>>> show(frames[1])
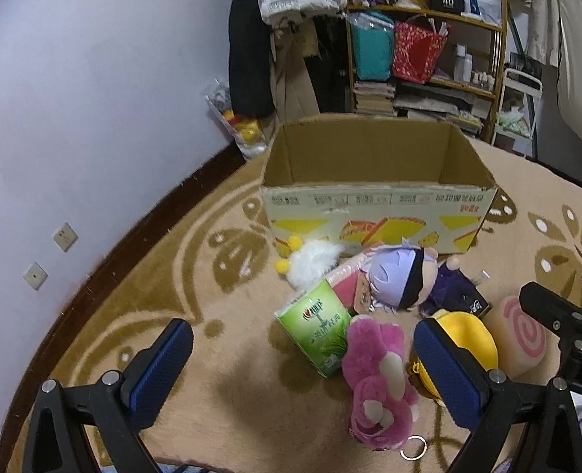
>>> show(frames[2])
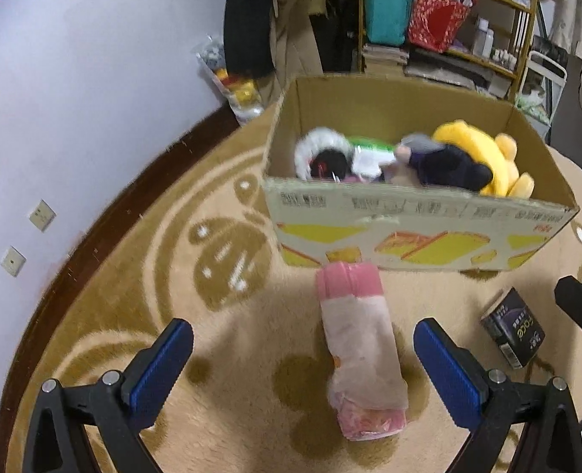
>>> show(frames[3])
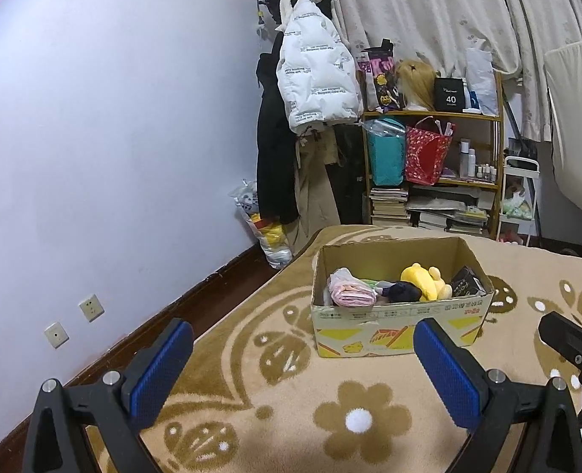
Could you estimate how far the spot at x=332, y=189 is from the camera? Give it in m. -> 1.292 meters
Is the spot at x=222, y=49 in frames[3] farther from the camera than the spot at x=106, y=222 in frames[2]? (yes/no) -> Yes
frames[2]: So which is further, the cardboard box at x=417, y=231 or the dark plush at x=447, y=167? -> The cardboard box
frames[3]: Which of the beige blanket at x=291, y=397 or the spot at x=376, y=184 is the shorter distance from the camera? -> The beige blanket at x=291, y=397
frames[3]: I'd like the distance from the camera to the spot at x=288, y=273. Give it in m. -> 0.590 meters
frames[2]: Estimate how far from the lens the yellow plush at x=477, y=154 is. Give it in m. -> 0.135 meters
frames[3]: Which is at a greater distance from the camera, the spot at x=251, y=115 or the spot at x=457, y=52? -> The spot at x=251, y=115
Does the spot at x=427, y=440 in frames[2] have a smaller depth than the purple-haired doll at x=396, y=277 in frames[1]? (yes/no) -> Yes
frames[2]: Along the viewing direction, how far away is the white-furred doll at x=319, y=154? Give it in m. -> 0.227 meters
